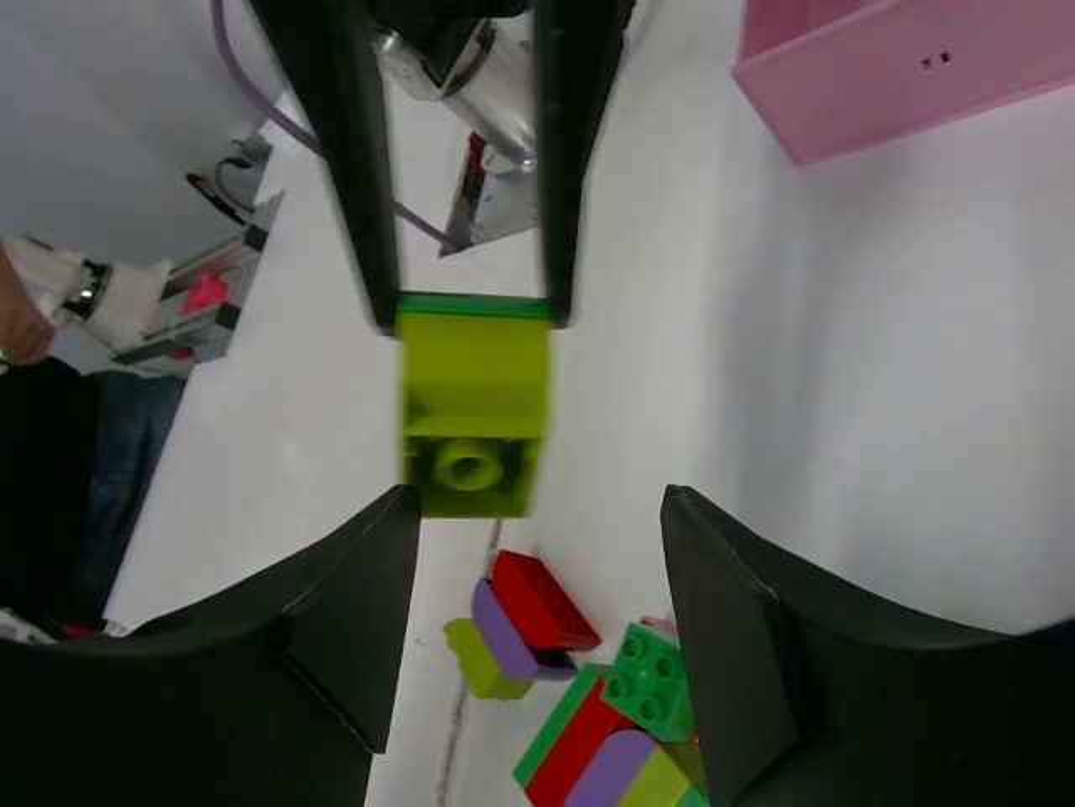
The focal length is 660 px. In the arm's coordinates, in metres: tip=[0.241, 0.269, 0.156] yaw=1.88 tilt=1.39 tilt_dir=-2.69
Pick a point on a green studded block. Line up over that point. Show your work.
Green studded block: pixel (476, 369)
Going straight down, the gripper lands at: (537, 507)
Gap right in the image ≈ 0.008 m (measured parallel to the ground, though from here the point appears left of the landing spot)
Gap up in the image ≈ 0.019 m
Image right, in the arm's axes = (cos(yaw), sin(yaw)) = (cos(1.88), sin(1.88)) = (-0.304, 0.953)
Image up, in the arm's axes = (-sin(yaw), cos(yaw)) = (-0.953, -0.304)
Move = gap right × image right + gap up × image up = 0.008 × (-0.304, 0.953) + 0.019 × (-0.953, -0.304) = (-0.021, 0.002) m
Target = tip + move = (0.241, 0.269) + (-0.021, 0.002) = (0.220, 0.271) m
Distance to move = √((-0.021)² + 0.002²) = 0.021 m
Lined up before the move (within 0.02 m)? 0.021 ≥ 0.02, so no
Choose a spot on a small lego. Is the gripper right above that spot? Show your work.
Small lego: pixel (540, 606)
Going straight down, the gripper lands at: (537, 507)
Gap right in the image ≈ -0.118 m
Gap up in the image ≈ 0.016 m (measured parallel to the ground, though from here the point appears below the landing spot)
Image right, in the arm's axes = (cos(yaw), sin(yaw)) = (cos(1.88), sin(1.88)) = (-0.304, 0.953)
Image up, in the arm's axes = (-sin(yaw), cos(yaw)) = (-0.953, -0.304)
Move = gap right × image right + gap up × image up = -0.118 × (-0.304, 0.953) + 0.016 × (-0.953, -0.304) = (0.021, -0.117) m
Target = tip + move = (0.241, 0.269) + (0.021, -0.117) = (0.262, 0.152) m
Distance to move = √(0.021² + (-0.117)²) = 0.119 m
Lined up (within 0.02 m)? 0.119 ≥ 0.02, so no
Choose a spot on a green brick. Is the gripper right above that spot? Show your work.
Green brick: pixel (592, 673)
Going straight down, the gripper lands at: (537, 507)
Gap right in the image ≈ -0.088 m (measured parallel to the ground, though from here the point appears right of the landing spot)
Gap up in the image ≈ -0.018 m
Image right, in the arm's axes = (cos(yaw), sin(yaw)) = (cos(1.88), sin(1.88)) = (-0.304, 0.953)
Image up, in the arm's axes = (-sin(yaw), cos(yaw)) = (-0.953, -0.304)
Move = gap right × image right + gap up × image up = -0.088 × (-0.304, 0.953) + (-0.018) × (-0.953, -0.304) = (0.044, -0.078) m
Target = tip + move = (0.241, 0.269) + (0.044, -0.078) = (0.285, 0.191) m
Distance to move = √(0.044² + (-0.078)²) = 0.090 m
Lined up (within 0.02 m)? 0.090 ≥ 0.02, so no
